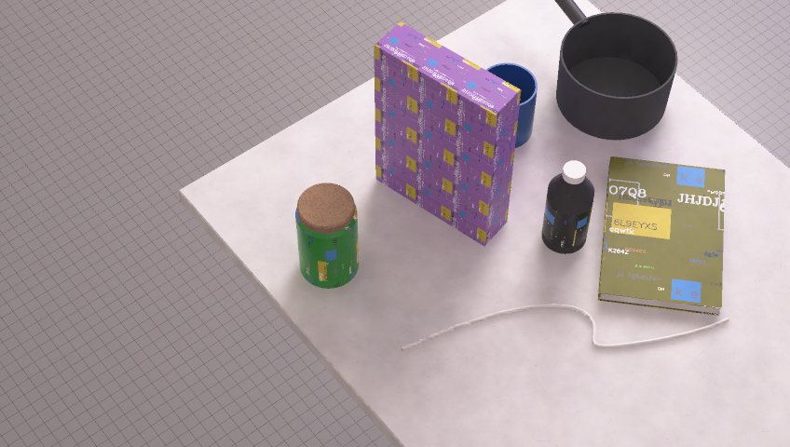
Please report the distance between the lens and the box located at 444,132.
Around 6.3 ft.
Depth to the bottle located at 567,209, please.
Around 6.5 ft.
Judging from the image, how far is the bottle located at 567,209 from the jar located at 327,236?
Around 1.1 ft.
